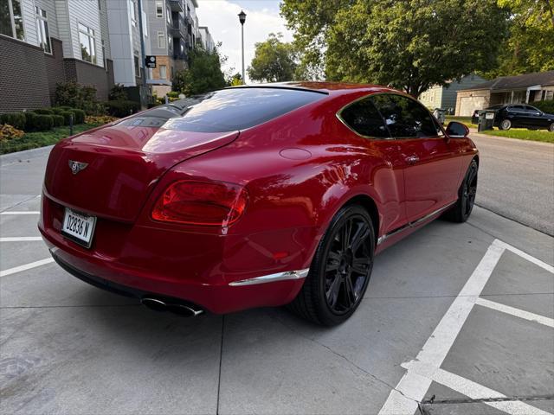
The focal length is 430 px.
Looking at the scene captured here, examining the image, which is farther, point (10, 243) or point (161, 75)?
point (161, 75)

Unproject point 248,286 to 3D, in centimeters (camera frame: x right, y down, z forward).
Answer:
(-14, 40, 216)

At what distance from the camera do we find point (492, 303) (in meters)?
3.21

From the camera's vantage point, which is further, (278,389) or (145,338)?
(145,338)

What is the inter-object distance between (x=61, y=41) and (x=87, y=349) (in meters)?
19.9

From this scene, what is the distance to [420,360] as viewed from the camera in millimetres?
2473

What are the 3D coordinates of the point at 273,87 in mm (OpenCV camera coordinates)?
(-31, -966, 3441)

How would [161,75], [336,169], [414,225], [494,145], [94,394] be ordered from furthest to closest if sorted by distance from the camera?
1. [161,75]
2. [494,145]
3. [414,225]
4. [336,169]
5. [94,394]

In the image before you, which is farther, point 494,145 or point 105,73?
point 105,73

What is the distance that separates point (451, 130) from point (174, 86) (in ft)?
145

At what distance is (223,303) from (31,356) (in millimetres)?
1217

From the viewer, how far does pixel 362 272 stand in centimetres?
298

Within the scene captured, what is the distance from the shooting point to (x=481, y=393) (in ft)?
7.23

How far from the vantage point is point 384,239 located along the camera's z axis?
3275mm

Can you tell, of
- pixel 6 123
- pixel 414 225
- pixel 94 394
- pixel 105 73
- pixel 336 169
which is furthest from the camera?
pixel 105 73

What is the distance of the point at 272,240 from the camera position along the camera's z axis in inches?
85.7

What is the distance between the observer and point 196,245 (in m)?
2.02

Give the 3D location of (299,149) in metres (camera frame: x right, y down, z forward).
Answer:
(0.13, -0.34, 2.46)

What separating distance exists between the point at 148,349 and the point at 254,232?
105 cm

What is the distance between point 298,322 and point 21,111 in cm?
1461

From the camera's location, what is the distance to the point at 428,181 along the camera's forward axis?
392 centimetres

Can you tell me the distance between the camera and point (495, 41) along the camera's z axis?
2862cm

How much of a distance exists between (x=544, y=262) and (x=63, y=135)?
12.4 metres
